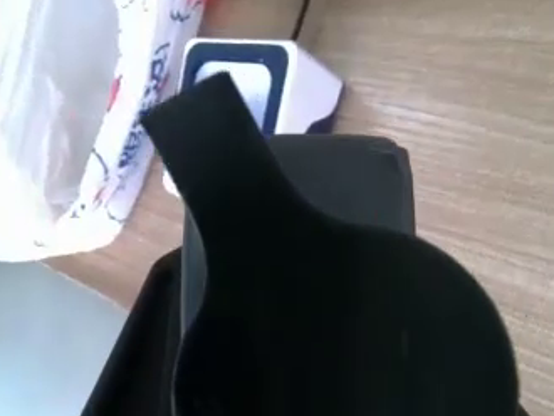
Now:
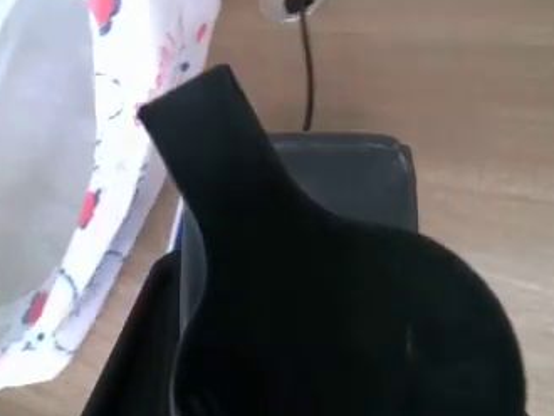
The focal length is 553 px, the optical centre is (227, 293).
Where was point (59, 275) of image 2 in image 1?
[92, 154]
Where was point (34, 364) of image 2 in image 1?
[92, 232]
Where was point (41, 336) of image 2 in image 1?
[83, 205]
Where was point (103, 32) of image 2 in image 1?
out of view
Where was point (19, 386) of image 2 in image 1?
[89, 251]
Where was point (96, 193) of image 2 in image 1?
[118, 79]
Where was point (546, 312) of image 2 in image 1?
[525, 163]
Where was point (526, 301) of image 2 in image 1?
[507, 152]
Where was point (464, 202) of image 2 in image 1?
[459, 51]
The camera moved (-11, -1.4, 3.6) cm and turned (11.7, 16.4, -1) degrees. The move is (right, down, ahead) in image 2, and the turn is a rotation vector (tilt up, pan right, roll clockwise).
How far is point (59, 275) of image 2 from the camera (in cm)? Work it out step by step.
In image 1: (92, 154)
Lens distortion: small
With the camera's turn undone = (92, 154) rotated by (-11.7, -16.4, 1) degrees = (-85, 257)
Shift in x = -85 − 59 = -144 px
Pixels from centre = -85 − 227 = -312 px
Depth = (focal length × move right − pixels from centre × move ahead) / shift = (553 × (-11) − (-312) × 3.6) / (-144) = (-6083 − (-1123.2)) / (-144) = -4959.8 / (-144) = 34.4 cm
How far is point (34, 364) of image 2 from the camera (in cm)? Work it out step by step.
In image 1: (92, 232)
Lens distortion: small
With the camera's turn undone = (92, 232) rotated by (-11.7, -16.4, 1) degrees = (-93, 341)
Shift in x = -93 − 34 = -127 px
Pixels from centre = -93 − 227 = -320 px
Depth = (focal length × move right − pixels from centre × move ahead) / shift = (553 × (-11) − (-320) × 3.6) / (-127) = (-6083 − (-1152)) / (-127) = -4931 / (-127) = 38.8 cm
